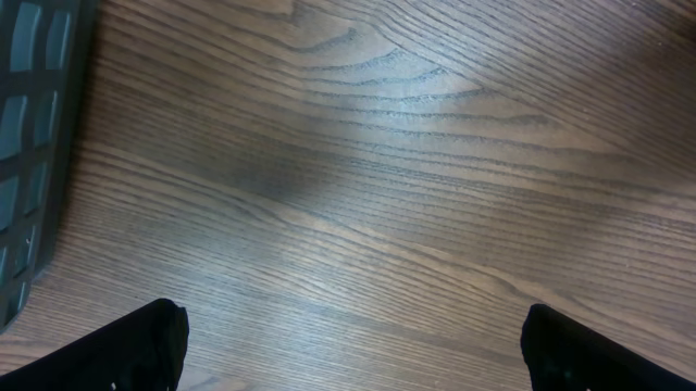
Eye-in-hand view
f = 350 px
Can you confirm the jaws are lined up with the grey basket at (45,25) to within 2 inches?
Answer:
no
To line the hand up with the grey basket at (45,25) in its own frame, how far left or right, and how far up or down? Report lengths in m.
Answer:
Move 0.124 metres left and 0.072 metres up.
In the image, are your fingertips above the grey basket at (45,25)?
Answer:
No.
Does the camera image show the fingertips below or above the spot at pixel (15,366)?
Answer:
The fingertips appear above the spot at pixel (15,366) in the camera image.
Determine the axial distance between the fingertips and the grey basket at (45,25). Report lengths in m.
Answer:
Around 0.089 metres forward.
